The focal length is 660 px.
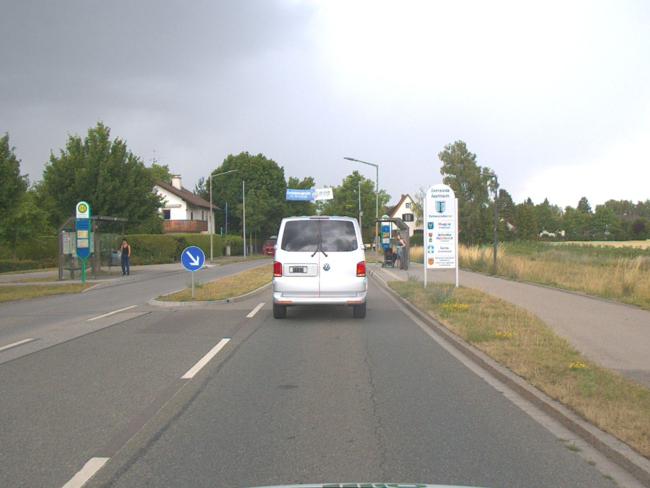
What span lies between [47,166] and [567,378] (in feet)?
99.1

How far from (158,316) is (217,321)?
1608 mm

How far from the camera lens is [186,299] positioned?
624 inches

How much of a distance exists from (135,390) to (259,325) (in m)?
5.22

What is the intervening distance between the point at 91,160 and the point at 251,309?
1967 centimetres

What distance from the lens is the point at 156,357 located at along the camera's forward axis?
8.71m

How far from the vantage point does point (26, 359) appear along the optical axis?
8691 mm

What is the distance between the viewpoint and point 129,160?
114 ft

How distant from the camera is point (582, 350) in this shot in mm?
8286

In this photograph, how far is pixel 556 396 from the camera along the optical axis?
6003mm

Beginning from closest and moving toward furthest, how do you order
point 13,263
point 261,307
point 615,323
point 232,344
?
1. point 232,344
2. point 615,323
3. point 261,307
4. point 13,263

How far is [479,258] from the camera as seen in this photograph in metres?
32.0

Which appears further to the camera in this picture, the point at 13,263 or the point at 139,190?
the point at 13,263

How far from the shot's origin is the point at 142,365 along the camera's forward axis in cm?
809

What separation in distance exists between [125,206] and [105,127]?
4.57 m

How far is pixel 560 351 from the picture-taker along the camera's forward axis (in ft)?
27.2

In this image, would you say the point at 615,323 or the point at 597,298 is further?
the point at 597,298

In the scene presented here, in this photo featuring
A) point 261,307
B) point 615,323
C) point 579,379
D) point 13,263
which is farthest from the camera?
point 13,263

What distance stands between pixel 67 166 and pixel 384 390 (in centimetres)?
2894

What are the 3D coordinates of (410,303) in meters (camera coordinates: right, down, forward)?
(1.95, 1.31, 15.02)

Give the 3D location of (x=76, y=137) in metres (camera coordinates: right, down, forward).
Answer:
(-12.35, -5.05, 32.96)

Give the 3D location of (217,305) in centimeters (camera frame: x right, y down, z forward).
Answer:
(-260, 141, 1590)

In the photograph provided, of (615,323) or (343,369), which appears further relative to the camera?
(615,323)
